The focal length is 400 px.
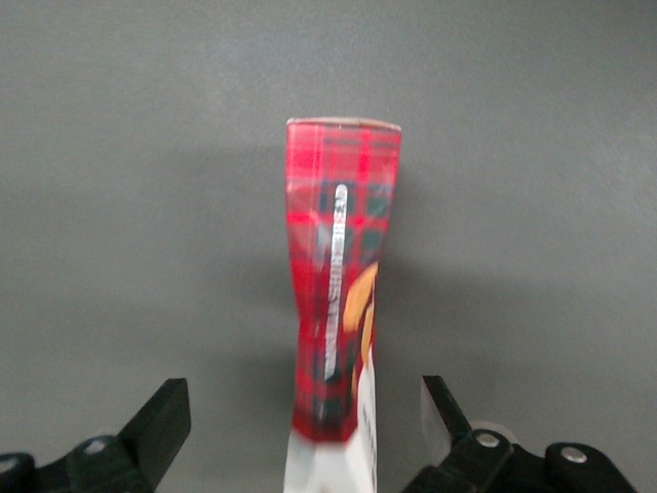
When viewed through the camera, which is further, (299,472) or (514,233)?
(514,233)

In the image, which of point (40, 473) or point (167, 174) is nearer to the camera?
point (40, 473)

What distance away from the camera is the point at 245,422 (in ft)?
0.884

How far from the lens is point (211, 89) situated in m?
0.234

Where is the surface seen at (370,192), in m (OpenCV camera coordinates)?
(0.015, -0.022, 0.150)

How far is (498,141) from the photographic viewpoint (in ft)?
0.781

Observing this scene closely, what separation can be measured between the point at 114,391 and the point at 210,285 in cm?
10.1

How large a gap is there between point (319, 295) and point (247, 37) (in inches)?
6.58

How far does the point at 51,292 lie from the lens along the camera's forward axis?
0.255 m

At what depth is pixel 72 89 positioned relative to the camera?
0.235 meters

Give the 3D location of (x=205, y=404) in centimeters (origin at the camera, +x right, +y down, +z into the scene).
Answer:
(-8.5, 10.3, 26.7)

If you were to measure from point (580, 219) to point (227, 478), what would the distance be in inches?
11.43

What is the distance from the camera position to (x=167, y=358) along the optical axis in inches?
10.33

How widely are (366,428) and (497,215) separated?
0.151m

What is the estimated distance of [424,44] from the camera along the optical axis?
0.230 metres

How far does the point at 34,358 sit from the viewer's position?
0.263 meters

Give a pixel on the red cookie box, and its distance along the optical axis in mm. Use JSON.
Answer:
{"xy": [339, 267], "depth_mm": 150}

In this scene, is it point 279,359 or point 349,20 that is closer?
point 349,20
